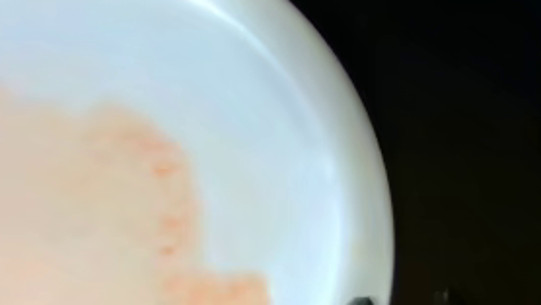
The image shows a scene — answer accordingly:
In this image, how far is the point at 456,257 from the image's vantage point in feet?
0.641

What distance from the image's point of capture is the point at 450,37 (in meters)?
0.191

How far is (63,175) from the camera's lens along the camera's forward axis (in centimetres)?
19.7

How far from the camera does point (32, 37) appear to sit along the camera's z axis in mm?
194

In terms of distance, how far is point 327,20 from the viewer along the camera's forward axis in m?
0.191

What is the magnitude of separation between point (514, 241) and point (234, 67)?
0.339 ft

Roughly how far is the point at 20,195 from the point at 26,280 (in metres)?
0.025

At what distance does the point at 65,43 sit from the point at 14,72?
0.016 metres

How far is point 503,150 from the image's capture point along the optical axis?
19.2cm

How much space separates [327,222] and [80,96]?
8.1 centimetres

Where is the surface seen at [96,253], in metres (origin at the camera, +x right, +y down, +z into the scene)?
(-0.048, 0.029, 0.197)

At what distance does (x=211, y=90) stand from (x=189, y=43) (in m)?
0.015

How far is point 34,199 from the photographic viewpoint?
19.8 centimetres

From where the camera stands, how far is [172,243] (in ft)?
0.643

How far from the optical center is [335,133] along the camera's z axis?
0.625 ft

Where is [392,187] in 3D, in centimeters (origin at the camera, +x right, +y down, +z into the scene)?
(3.8, 1.1, 19.5)

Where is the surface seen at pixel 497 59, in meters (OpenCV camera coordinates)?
(0.072, -0.030, 0.190)
